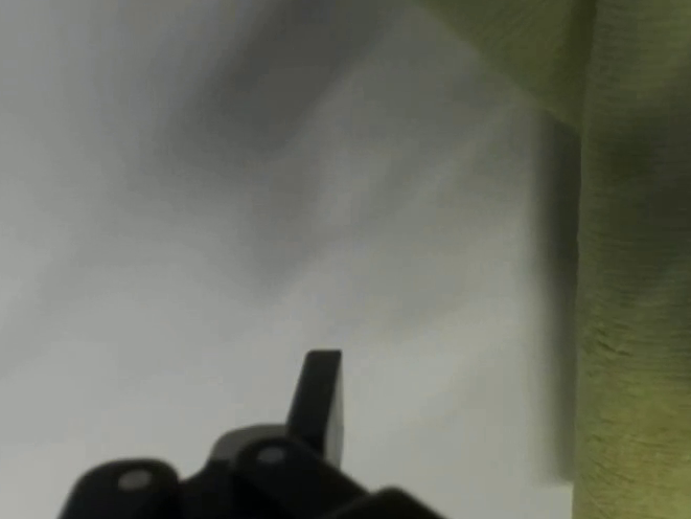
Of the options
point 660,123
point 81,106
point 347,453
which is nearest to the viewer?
point 660,123

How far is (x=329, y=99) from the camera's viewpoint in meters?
0.169

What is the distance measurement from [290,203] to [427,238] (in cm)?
3.4

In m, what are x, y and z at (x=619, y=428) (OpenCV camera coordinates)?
(0.063, 0.039, 0.172)

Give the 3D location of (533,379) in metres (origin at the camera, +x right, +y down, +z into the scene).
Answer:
(0.051, 0.032, 0.202)

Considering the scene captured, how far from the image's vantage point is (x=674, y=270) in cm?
15.4

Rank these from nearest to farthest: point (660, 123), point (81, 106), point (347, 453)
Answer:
point (660, 123)
point (81, 106)
point (347, 453)

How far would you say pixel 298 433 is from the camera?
0.412 feet

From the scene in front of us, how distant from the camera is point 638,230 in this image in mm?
154

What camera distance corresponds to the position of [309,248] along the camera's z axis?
0.609 feet

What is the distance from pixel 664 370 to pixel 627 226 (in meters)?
0.034

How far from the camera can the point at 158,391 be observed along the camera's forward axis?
0.206 meters

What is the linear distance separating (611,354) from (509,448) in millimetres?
59

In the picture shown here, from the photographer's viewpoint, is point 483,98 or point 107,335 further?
point 107,335

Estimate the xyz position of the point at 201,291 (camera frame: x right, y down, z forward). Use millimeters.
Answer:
(-35, 8, 192)

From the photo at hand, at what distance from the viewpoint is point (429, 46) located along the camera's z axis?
0.534ft

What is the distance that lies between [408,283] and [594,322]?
0.047 meters

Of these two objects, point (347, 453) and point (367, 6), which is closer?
point (367, 6)

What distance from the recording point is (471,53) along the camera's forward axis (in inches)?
6.43

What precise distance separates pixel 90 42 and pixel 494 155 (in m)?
0.090

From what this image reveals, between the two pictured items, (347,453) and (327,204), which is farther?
(347,453)

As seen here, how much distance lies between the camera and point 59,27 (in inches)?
6.43

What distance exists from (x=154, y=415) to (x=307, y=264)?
0.205 ft
